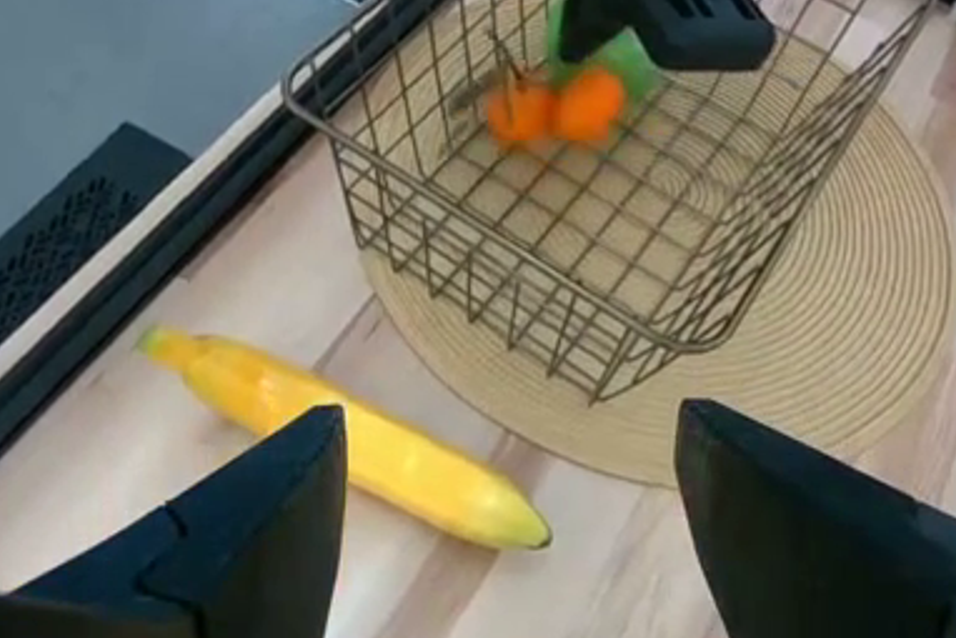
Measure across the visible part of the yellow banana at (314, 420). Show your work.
Actual span ≈ 19.2 cm
Opposite edges: (145, 337), (549, 537)
Span in the image = √((549 - 145)² + (537 - 337)²) = 451 px
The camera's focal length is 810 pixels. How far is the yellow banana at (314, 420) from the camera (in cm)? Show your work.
Depth = focal length · actual span / span in the image = 810 · 19.2 / 451 = 34.5 cm
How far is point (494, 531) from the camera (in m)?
0.354
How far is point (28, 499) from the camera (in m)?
0.387
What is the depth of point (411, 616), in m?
0.371
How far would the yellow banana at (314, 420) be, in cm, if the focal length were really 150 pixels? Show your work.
Depth = focal length · actual span / span in the image = 150 · 19.2 / 451 = 6.4 cm
